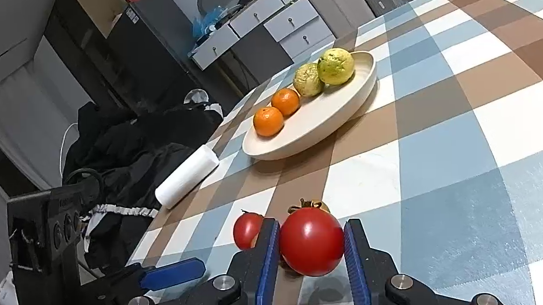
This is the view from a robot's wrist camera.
Vertical direction in the photo, the plate at pixel (319,108) to the paper roll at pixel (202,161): down.
Compared with the paper roll, the plate at pixel (319,108) sits to the right in the photo.
To reach the round red tomato at pixel (311,237), the paper roll would have to move horizontally in the image, toward the right.
Toward the plate at pixel (319,108), the round red tomato at pixel (311,237) must move in the image in this vertical direction: up.
the depth move for the round red tomato at pixel (311,237) to reach the paper roll, relative to the camera, is farther
The orange at pixel (267,121) is the target; the vertical direction the round red tomato at pixel (311,237) needs to travel in the image is up.
the round red tomato at pixel (311,237) is the destination; in depth from the camera, the orange at pixel (267,121) goes closer
Pushing the round red tomato at pixel (311,237) to the plate at pixel (319,108) moves it, in depth from the camera, farther
